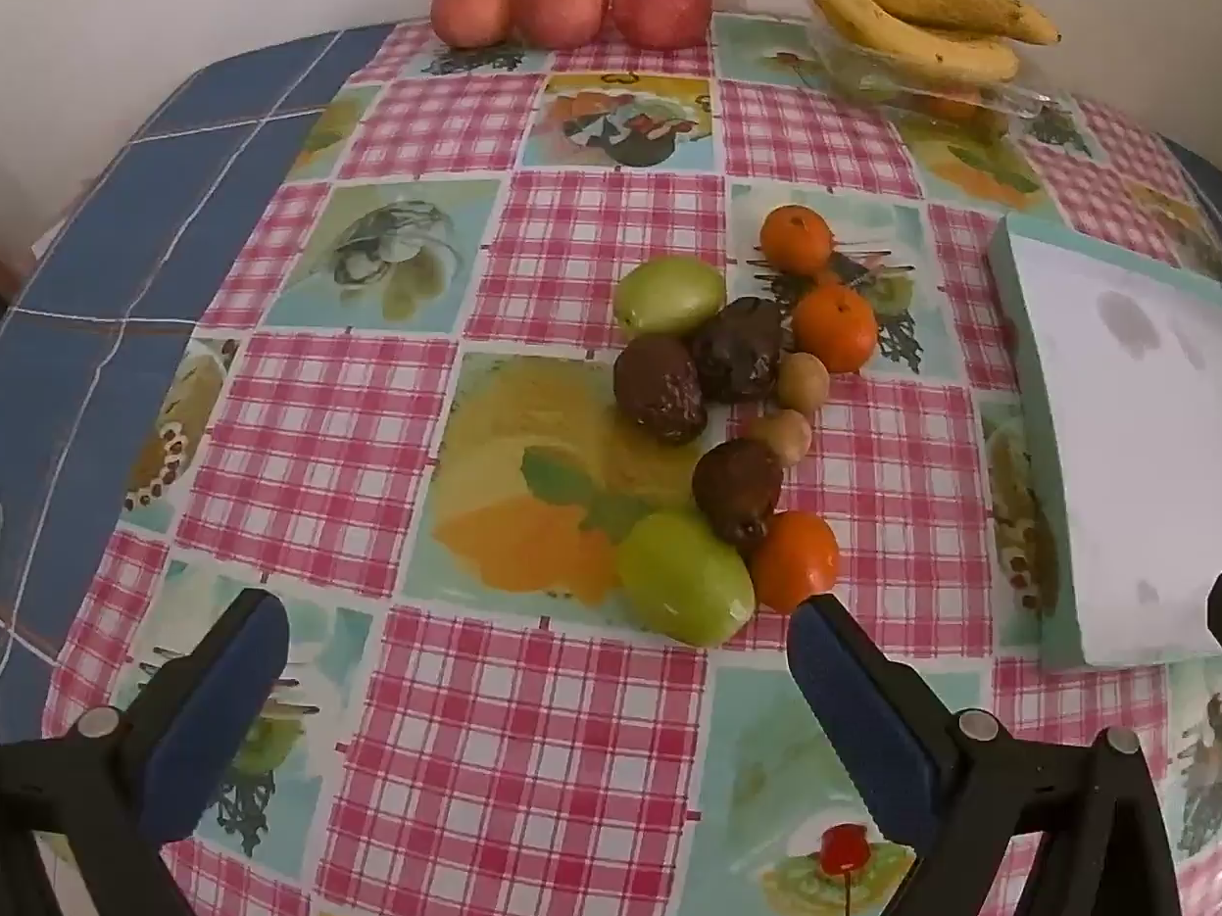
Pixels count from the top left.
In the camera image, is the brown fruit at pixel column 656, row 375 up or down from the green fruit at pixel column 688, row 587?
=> up
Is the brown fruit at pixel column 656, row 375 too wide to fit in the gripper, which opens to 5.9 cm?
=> Nope.
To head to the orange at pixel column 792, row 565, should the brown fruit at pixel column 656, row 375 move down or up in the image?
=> down
